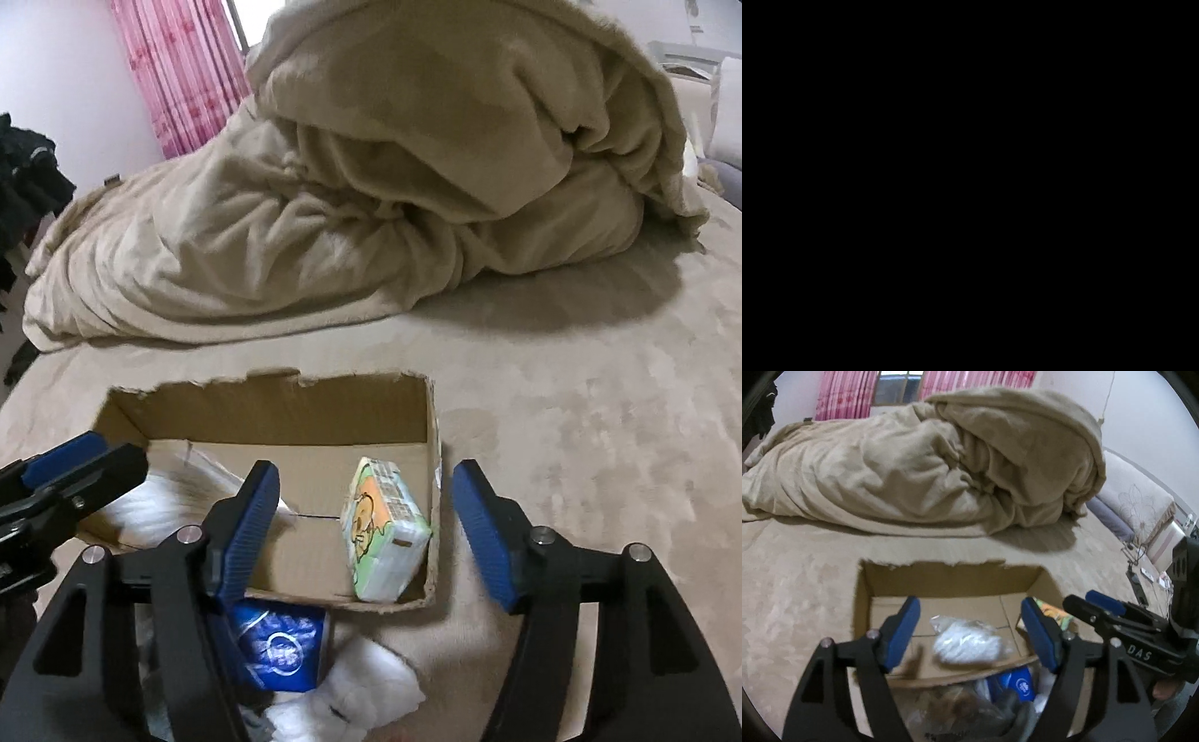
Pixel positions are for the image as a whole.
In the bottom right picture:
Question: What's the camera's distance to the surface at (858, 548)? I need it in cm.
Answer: 26.7 cm

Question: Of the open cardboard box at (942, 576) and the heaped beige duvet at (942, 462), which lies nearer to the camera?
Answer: the open cardboard box

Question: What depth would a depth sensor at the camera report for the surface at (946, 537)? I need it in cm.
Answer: 35.5 cm

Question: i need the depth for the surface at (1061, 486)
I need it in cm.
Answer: 30.7 cm

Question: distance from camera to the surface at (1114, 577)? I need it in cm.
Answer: 43.4 cm

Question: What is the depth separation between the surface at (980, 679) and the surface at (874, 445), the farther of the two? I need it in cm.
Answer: 9.5 cm

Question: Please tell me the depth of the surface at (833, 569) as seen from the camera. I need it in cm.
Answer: 21.9 cm

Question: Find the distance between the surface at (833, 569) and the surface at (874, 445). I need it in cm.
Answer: 23.1 cm

